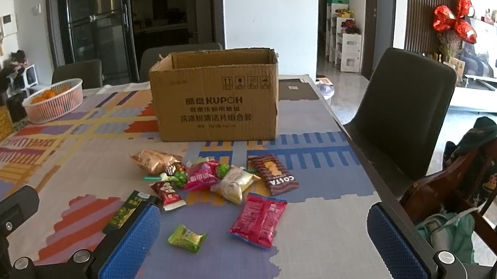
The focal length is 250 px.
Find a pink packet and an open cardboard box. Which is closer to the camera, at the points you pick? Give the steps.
Pink packet: at (258, 219), depth ≈ 28.6 cm
Open cardboard box: at (215, 96), depth ≈ 42.8 cm
Compare the depths: 28.6 < 42.8
Closer: pink packet
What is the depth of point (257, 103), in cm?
43.7
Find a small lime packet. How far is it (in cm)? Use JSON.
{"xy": [186, 238], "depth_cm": 25.9}
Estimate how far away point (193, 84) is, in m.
0.416
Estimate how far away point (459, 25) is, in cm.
178.5
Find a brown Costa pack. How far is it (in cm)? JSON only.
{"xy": [273, 173], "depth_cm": 37.5}
